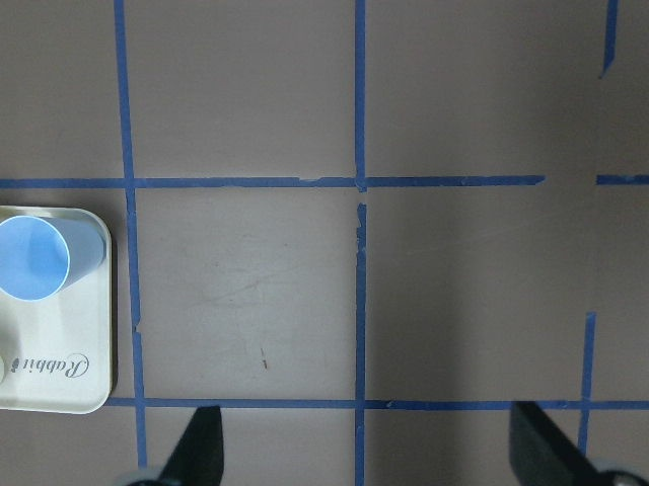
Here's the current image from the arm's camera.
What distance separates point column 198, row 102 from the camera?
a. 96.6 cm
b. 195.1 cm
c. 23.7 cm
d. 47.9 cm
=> d
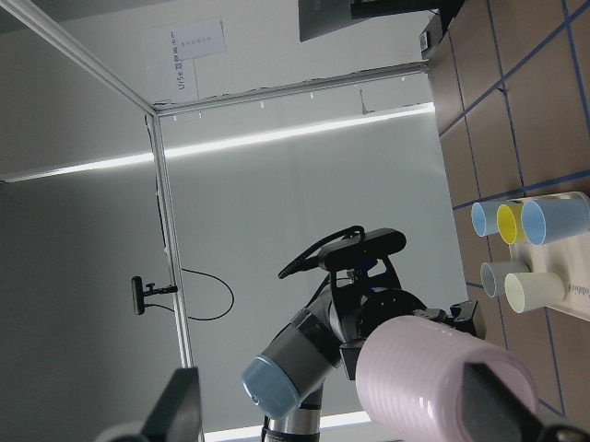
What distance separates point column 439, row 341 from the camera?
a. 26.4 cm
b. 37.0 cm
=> a
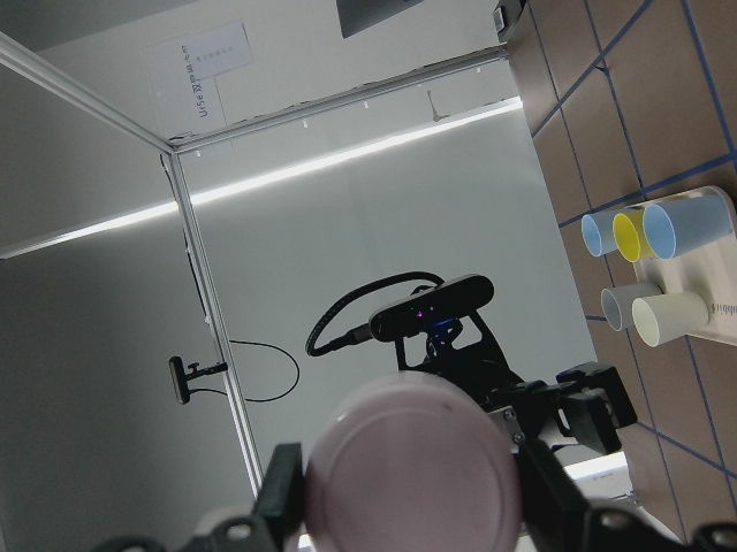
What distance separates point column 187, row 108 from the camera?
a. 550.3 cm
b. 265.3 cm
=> b
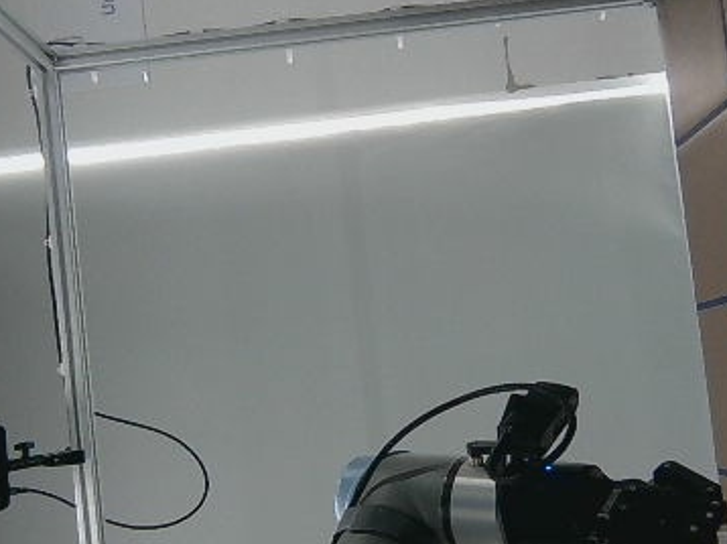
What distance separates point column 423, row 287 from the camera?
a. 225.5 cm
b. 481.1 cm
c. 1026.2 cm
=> a
